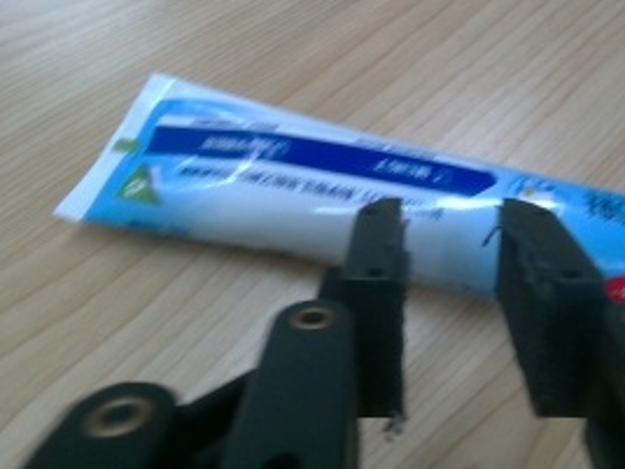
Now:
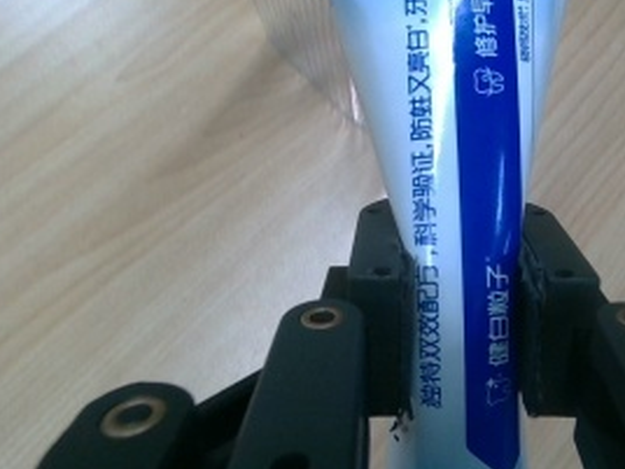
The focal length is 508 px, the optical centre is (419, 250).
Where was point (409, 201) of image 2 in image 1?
moved
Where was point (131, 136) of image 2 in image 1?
out of view
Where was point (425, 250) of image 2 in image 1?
moved
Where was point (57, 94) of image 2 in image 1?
out of view
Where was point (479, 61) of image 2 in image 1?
moved
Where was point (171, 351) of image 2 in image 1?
[72, 129]
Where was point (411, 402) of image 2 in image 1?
on the gripper
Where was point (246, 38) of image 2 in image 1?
out of view
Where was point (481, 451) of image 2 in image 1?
moved
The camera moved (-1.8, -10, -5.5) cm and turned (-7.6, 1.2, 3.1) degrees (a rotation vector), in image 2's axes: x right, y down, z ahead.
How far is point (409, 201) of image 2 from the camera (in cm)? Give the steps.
Match in image 1: it moved, so can't triangulate
Estimated depth: about 9.1 cm
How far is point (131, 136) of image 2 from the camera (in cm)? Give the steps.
Match in image 1: out of view, so can't triangulate
Estimated depth: about 24.5 cm
